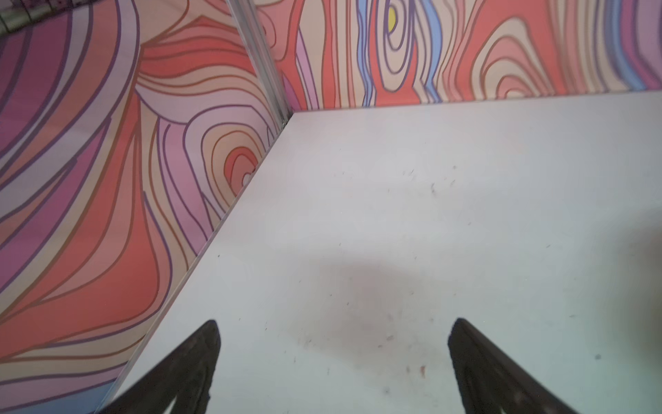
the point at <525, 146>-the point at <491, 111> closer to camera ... point at <525, 146>
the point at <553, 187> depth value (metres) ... 0.278
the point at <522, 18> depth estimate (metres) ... 0.354
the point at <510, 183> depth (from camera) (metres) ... 0.294
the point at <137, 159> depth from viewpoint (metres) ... 0.309
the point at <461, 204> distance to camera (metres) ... 0.293
